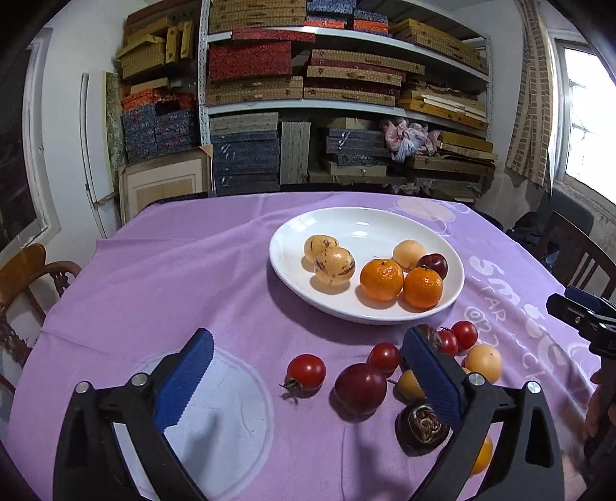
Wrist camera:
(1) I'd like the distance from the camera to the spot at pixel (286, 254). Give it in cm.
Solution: Roughly 31cm
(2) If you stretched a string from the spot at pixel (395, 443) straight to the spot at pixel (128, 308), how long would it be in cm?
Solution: Roughly 32cm
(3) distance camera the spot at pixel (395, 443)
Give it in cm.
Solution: Roughly 13cm
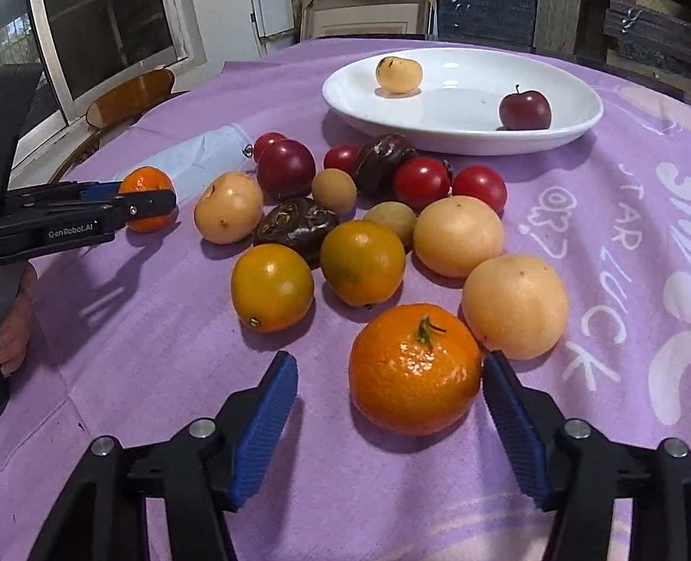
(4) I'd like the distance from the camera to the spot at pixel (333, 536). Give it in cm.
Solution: Roughly 10cm
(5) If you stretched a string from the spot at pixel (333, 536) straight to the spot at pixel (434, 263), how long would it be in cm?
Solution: Roughly 12cm
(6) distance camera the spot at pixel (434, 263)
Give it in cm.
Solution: Roughly 16cm
